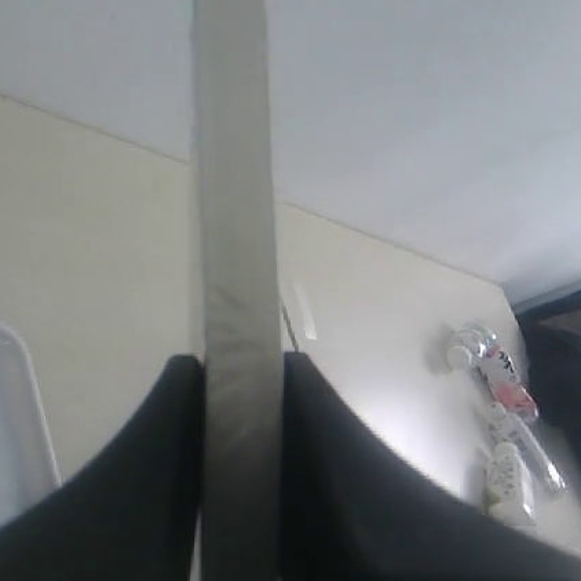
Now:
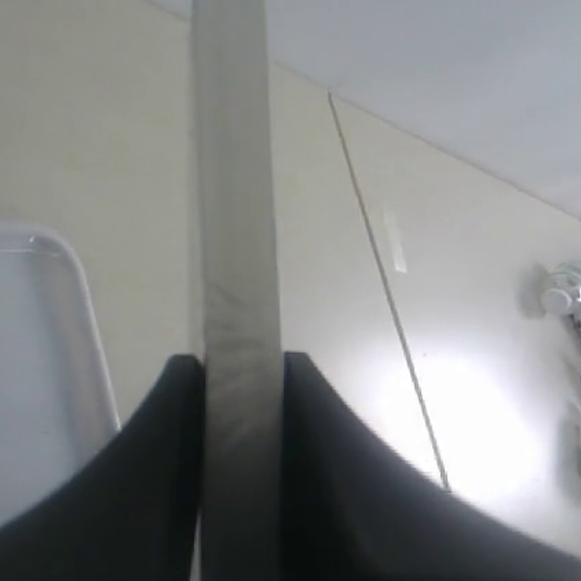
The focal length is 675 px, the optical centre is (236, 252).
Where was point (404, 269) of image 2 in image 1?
[314, 336]
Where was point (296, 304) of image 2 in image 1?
hidden
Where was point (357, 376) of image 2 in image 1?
hidden
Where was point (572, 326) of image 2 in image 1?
[480, 380]
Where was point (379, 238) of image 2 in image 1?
[290, 311]
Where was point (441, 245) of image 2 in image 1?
[349, 313]
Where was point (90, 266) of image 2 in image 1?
[35, 351]
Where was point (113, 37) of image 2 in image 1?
[52, 160]
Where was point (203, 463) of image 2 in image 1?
on the gripper
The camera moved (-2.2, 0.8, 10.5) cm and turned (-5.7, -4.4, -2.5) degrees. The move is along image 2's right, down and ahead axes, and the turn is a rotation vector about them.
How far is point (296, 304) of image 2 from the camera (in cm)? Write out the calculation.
Match in image 1: hidden, so can't triangulate
Depth ≈ 54.6 cm
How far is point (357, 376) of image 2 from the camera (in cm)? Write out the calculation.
Match in image 1: hidden, so can't triangulate
Depth ≈ 57.9 cm
